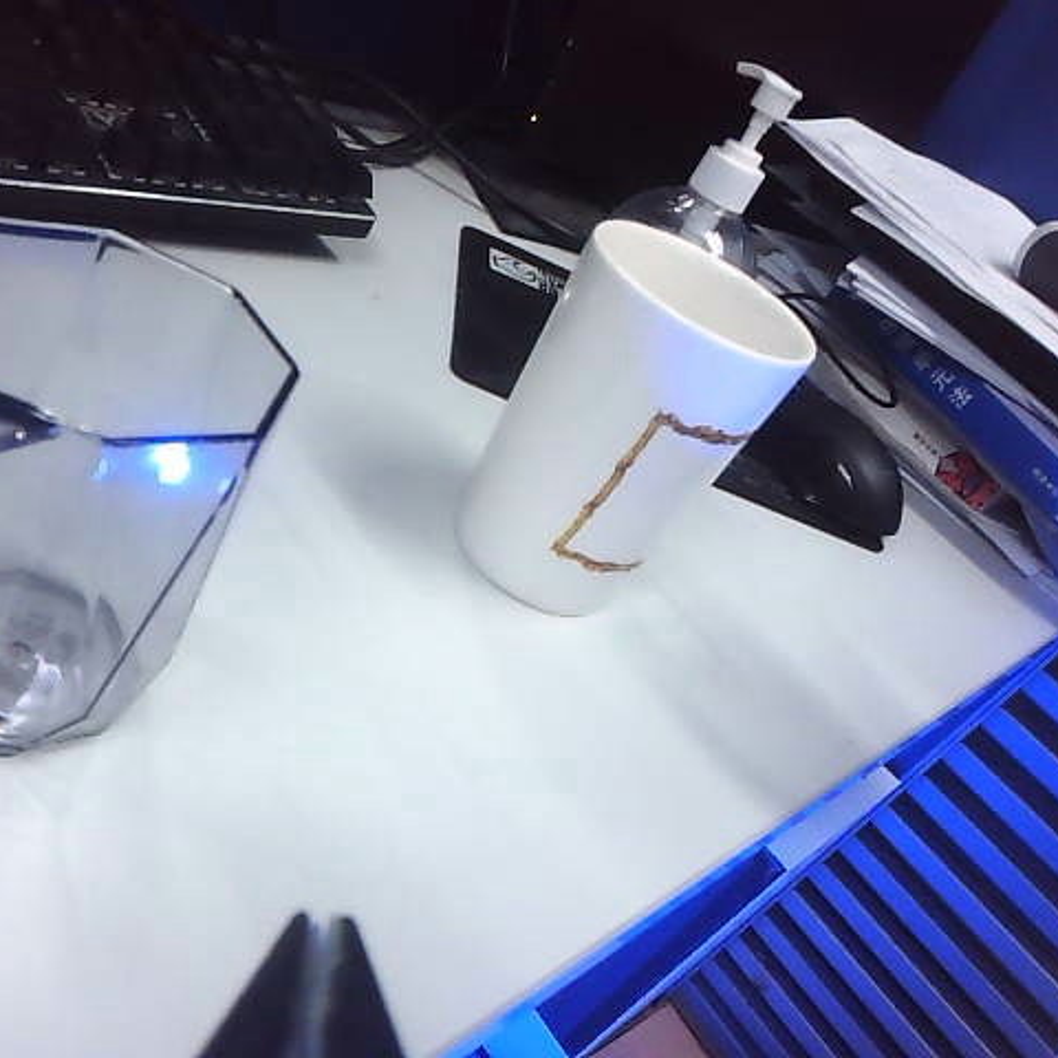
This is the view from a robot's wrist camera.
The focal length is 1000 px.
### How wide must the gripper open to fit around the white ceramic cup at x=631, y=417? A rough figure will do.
The breadth of the white ceramic cup at x=631, y=417 is about 7 centimeters.

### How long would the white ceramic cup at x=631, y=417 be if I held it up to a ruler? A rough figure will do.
The actual length of the white ceramic cup at x=631, y=417 is close to 14 centimeters.

